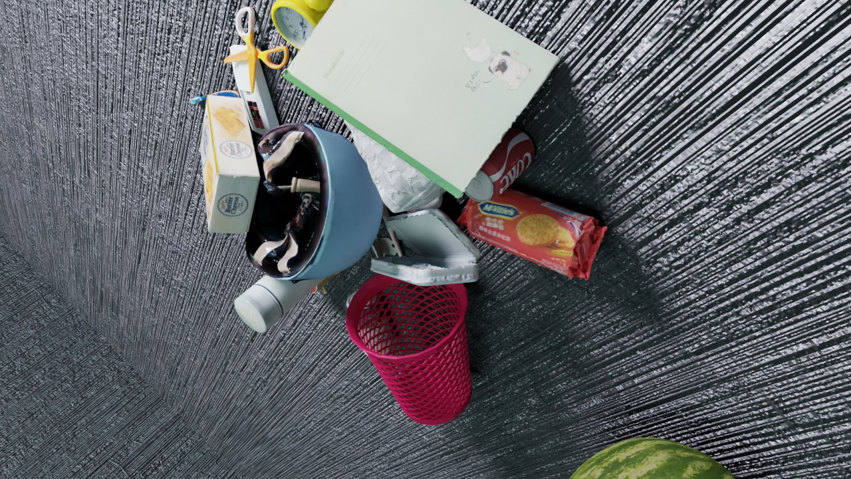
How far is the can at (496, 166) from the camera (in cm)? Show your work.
Edge pixels: (527, 134), (478, 201)
Actual span ~ 9.6 cm
Span in the image = sqrt((527 - 478)**2 + (201 - 134)**2) = 83 px
Focal length ~ 610 px
Depth = focal length * actual span / span in the image = 610 * 9.6 / 83 = 70.6 cm
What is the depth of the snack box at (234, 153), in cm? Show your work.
Edge pixels: (222, 91), (237, 234)
Actual span ~ 21.2 cm
Span in the image = sqrt((237 - 222)**2 + (234 - 91)**2) = 144 px
Depth = focal length * actual span / span in the image = 610 * 21.2 / 144 = 89.8 cm
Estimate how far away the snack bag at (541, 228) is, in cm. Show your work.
Edge pixels: (466, 203), (597, 251)
Actual span ~ 17.0 cm
Span in the image = sqrt((597 - 466)**2 + (251 - 203)**2) = 140 px
Depth = focal length * actual span / span in the image = 610 * 17.0 / 140 = 74.1 cm
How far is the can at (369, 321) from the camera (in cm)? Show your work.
Edge pixels: (368, 286), (368, 353)
Actual span ~ 12.0 cm
Span in the image = 353 - 286 = 67 px
Depth = focal length * actual span / span in the image = 610 * 12.0 / 67 = 109.3 cm
